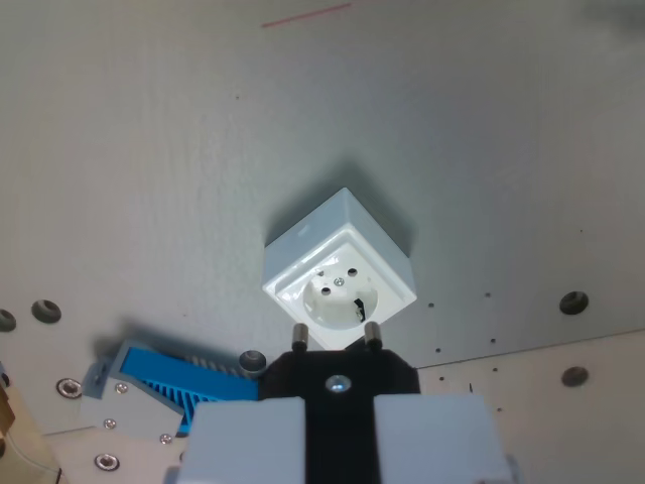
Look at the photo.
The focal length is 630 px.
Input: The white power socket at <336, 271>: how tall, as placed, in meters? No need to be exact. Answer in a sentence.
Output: Its top is 0.05 meters up.
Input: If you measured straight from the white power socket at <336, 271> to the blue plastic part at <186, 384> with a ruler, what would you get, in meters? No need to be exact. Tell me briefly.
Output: approx 0.12 meters
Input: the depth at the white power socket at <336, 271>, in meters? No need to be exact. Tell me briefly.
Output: Around 0.34 meters.
